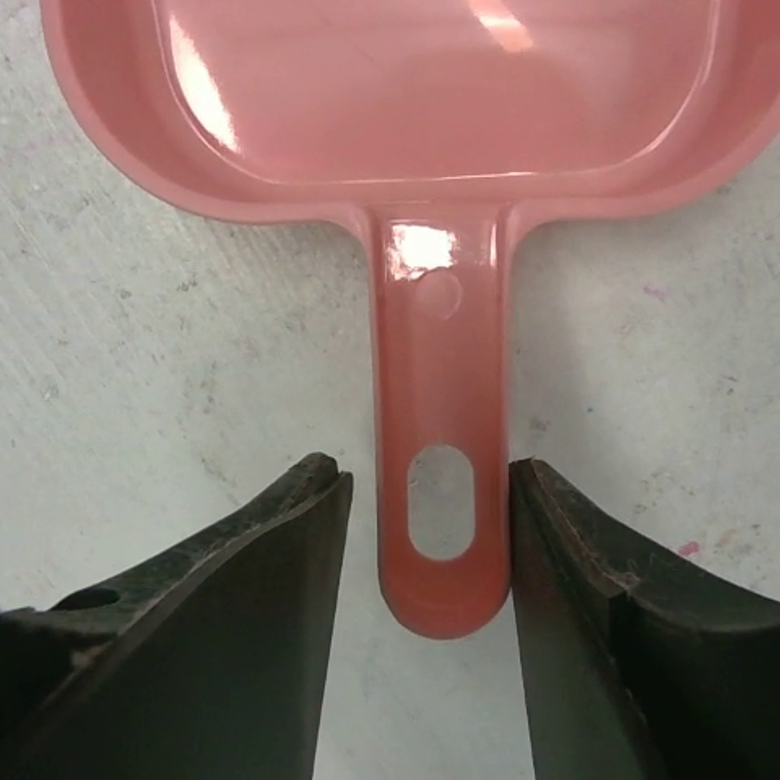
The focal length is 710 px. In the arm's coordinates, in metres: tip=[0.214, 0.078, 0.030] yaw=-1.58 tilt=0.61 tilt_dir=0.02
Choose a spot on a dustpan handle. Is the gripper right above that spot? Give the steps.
Dustpan handle: pixel (444, 374)
Where the gripper would land: (422, 475)
Offset right in the picture ~ 0.005 m
Offset up in the picture ~ 0.025 m
Picture right, in the arm's axes = (cos(yaw), sin(yaw)) = (cos(-1.58), sin(-1.58)) = (-0.009, -1.000)
Picture up, in the arm's axes = (-sin(yaw), cos(yaw)) = (1.000, -0.009)
Move = offset right * picture right + offset up * picture up = 0.005 * (-0.009, -1.000) + 0.025 * (1.000, -0.009) = (0.025, -0.005) m
Target = tip + move = (0.214, 0.078) + (0.025, -0.005) = (0.239, 0.073) m
Length of the move = sqrt(0.025**2 + (-0.005)**2) = 0.025 m
Lined up (within 0.02 m)? 0.025 >= 0.02, so no
